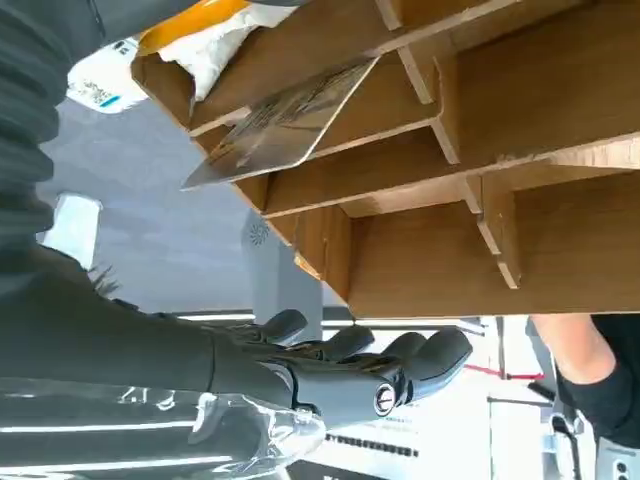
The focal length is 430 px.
Input: Please identify which of the box located at (556,241) and the surface at (288,25) is nearest the camera.
Output: The surface at (288,25)
Input: Need depth of the surface at (472,461) from the camera. [millimetres]
Output: Around 4674 millimeters
Input: For the log: distance between the box located at (556,241) and the surface at (339,452)? [millimetres]
Output: Around 5635 millimeters
